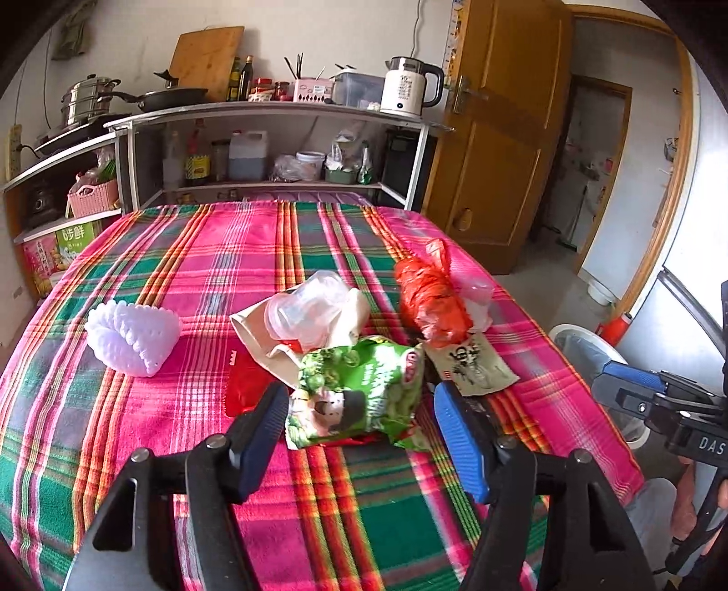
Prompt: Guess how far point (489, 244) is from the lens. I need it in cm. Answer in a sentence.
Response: I'd estimate 139.3cm.

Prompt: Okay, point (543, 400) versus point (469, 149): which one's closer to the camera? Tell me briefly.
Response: Looks like point (543, 400).

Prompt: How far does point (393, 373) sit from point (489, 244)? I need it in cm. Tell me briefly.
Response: Around 148.7cm.

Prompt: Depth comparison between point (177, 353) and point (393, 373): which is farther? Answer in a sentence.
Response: It's point (177, 353).

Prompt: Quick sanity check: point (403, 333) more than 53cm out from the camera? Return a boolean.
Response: False

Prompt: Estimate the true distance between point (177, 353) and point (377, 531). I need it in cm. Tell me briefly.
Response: Straight line: 17.8cm.

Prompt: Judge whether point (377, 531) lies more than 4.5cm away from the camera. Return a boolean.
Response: True

